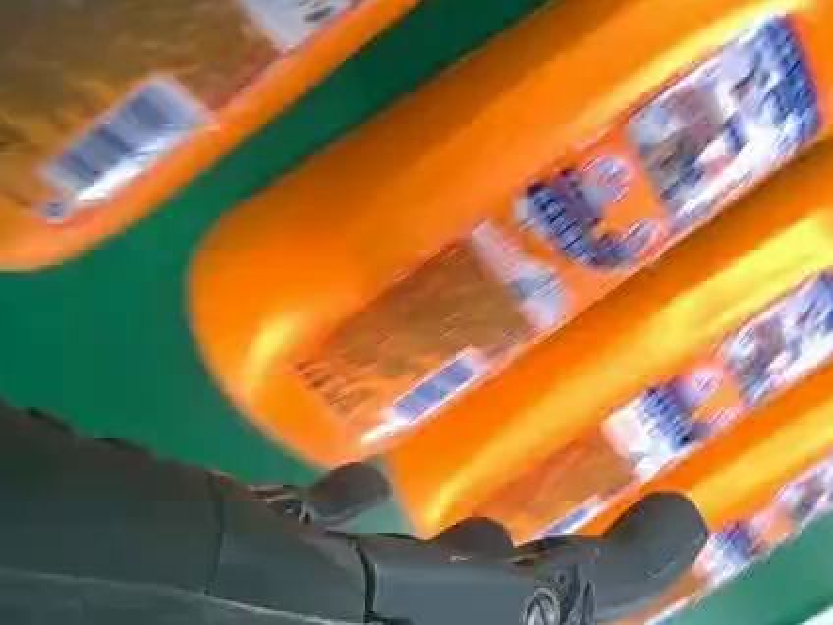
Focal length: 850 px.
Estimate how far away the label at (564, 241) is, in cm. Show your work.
Real size ≈ 15.7 cm
Edges: (334, 410), (807, 65)
Size in pixels = √((807 - 334)² + (410 - 65)²) = 585 px
Distance from the camera = focal length × real size / size in pixels = 850 × 15.7 / 585 = 22.8 cm
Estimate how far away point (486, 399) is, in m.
0.303
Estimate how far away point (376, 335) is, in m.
0.226
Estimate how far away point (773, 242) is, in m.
0.295
